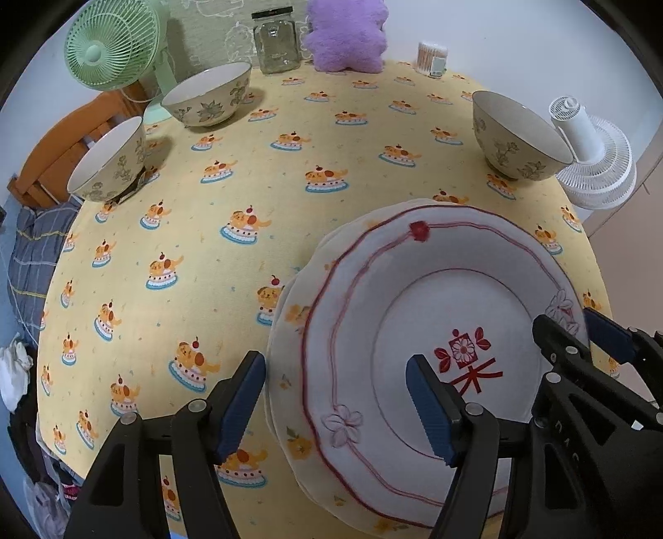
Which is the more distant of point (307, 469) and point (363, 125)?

Point (363, 125).

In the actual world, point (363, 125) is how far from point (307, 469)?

31.6 centimetres.

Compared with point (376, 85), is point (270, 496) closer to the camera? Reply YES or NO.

YES.

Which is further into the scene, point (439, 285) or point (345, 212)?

Point (345, 212).

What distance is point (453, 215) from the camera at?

13.4 centimetres.

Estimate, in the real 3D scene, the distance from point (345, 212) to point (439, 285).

9.8 centimetres.

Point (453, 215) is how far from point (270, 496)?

21.0 centimetres.

